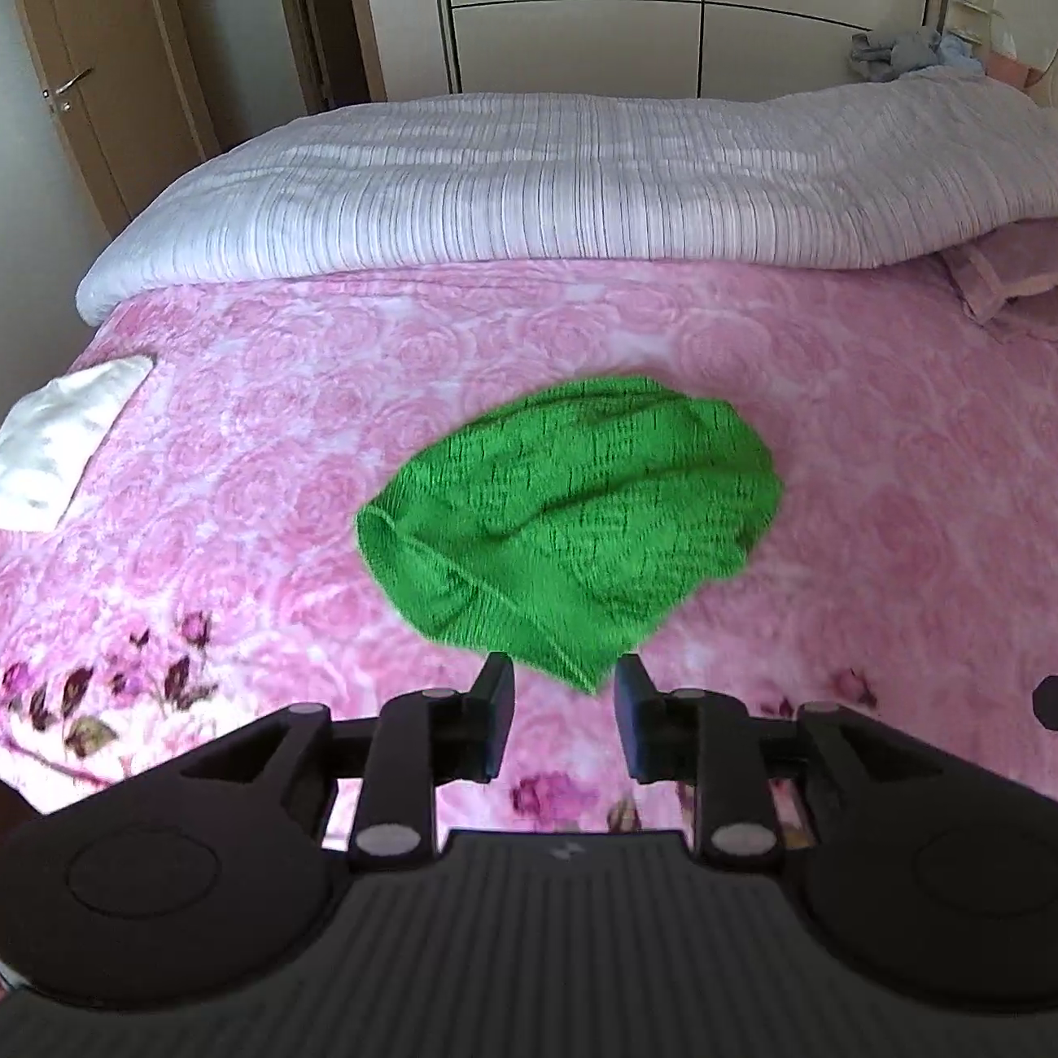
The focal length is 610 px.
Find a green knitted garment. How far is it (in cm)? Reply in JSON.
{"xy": [571, 522], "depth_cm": 52.1}
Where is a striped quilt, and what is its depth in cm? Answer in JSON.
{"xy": [579, 188], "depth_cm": 80.7}
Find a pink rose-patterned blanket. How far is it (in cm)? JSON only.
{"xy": [270, 424], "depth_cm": 69.9}
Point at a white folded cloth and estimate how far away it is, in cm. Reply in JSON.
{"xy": [50, 444], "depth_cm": 61.2}
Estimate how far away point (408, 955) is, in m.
0.044
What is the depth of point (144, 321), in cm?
84.9
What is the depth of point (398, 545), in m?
0.566
